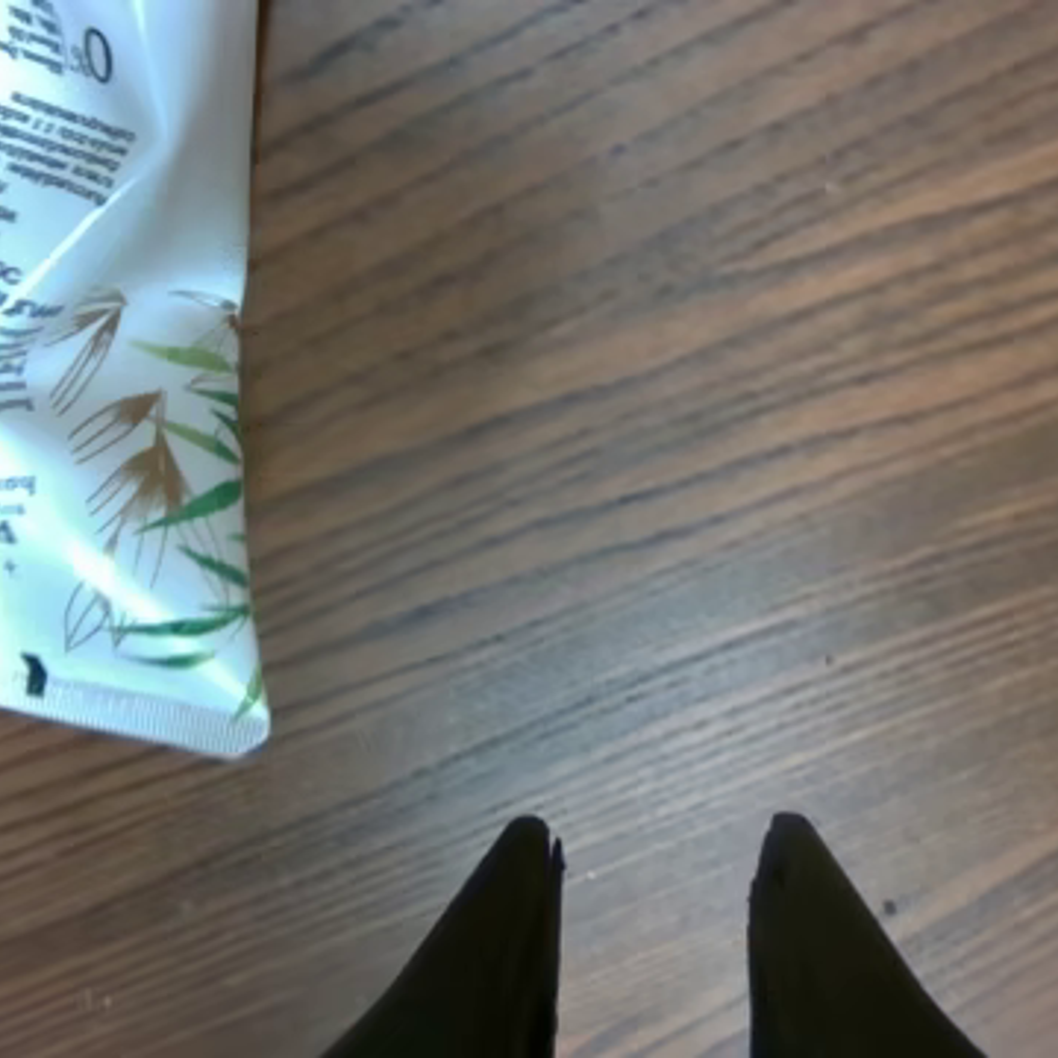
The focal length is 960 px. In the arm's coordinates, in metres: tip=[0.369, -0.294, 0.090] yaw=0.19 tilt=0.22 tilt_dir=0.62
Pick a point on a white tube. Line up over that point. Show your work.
White tube: at (33, 351)
Spot straight below the gripper: (536, 535)
Error right in the picture ~ -0.068 m
Error up in the picture ~ 0.044 m
Picture right, in the arm's axes = (cos(yaw), sin(yaw)) = (cos(0.19), sin(0.19)) = (0.982, 0.189)
Picture up, in the arm's axes = (-sin(yaw), cos(yaw)) = (-0.189, 0.982)
Move = error right * picture right + error up * picture up = -0.068 * (0.982, 0.189) + 0.044 * (-0.189, 0.982) = (-0.075, 0.030) m
Goal = tip + move = (0.369, -0.294) + (-0.075, 0.030) = (0.294, -0.264) m
Distance to move = sqrt((-0.075)**2 + 0.030**2) = 0.081 m
Lined up already (within 0.02 m)? 0.081 >= 0.02, so no
